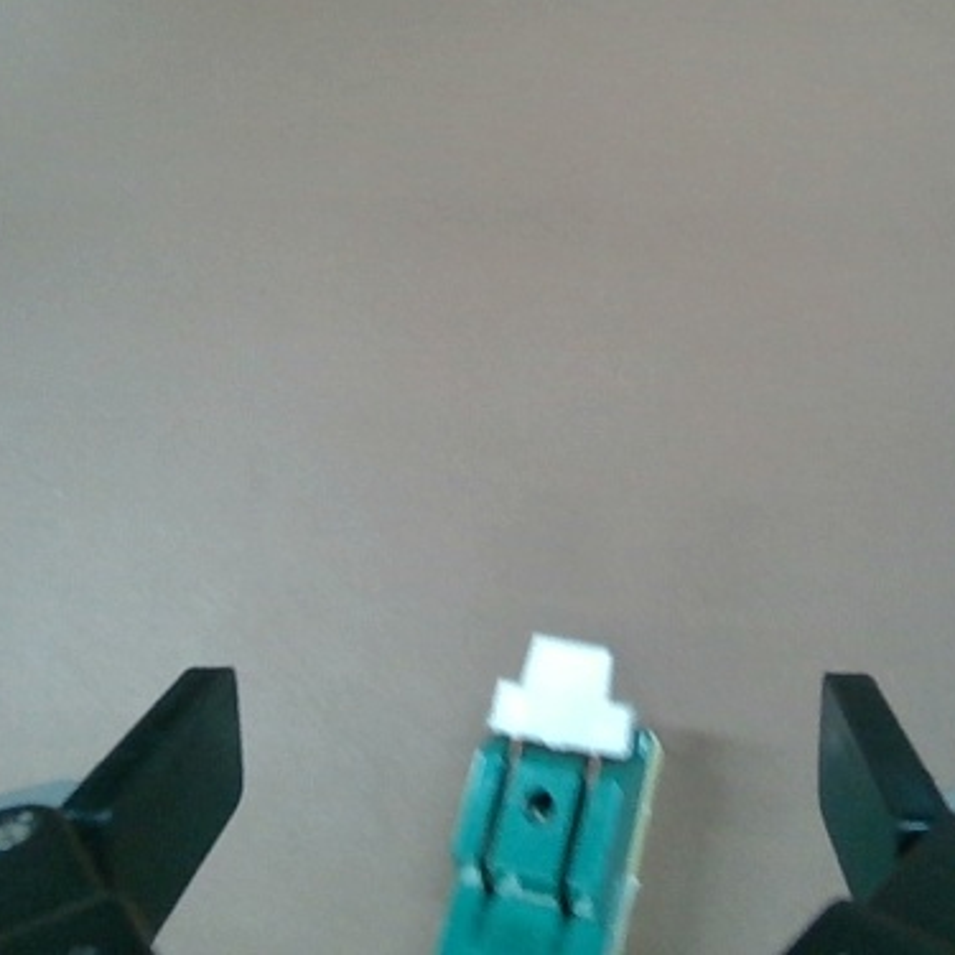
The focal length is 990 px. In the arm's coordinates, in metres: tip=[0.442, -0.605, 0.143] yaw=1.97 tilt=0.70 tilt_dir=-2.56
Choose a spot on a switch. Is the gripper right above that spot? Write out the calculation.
Switch: at (546, 851)
Where the gripper would land: (619, 831)
Offset right in the image ≈ -0.018 m
Offset up in the image ≈ -0.005 m
Image right, in the arm's axes = (cos(yaw), sin(yaw)) = (cos(1.97), sin(1.97)) = (-0.389, 0.921)
Image up, in the arm's axes = (-sin(yaw), cos(yaw)) = (-0.921, -0.389)
Move = offset right × image right + offset up × image up = -0.018 × (-0.389, 0.921) + (-0.005) × (-0.921, -0.389) = (0.012, -0.015) m
New position = tip + move = (0.442, -0.605) + (0.012, -0.015) = (0.454, -0.620) m
Distance to move = √(0.012² + (-0.015)²) = 0.019 m
Lined up (within 0.02 m)? 0.019 < 0.02, so yes
